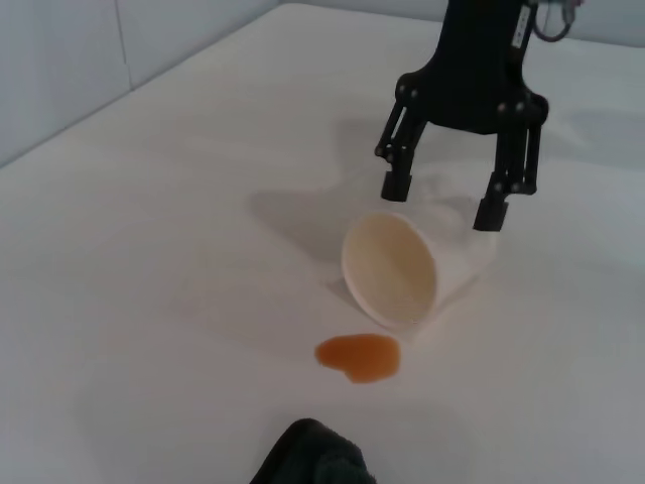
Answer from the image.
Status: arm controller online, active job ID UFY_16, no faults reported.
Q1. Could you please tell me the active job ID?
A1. The active job ID is UFY_16.

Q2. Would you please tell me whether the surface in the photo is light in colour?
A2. Yes, the surface is light in colour.

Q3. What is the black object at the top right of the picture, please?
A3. It is a robotic gripper with two fingers.

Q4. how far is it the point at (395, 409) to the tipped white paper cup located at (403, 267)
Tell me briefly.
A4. Looks like 8.9cm.

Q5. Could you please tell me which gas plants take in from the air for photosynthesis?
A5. Carbon dioxide.

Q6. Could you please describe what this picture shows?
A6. A black robotic gripper hovers over a white cup lying on its side on a pale surface, with an orange patch that looks like a spill near the cup's opening.

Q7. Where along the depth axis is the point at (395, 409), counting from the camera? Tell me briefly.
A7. Looks like 32.1cm.

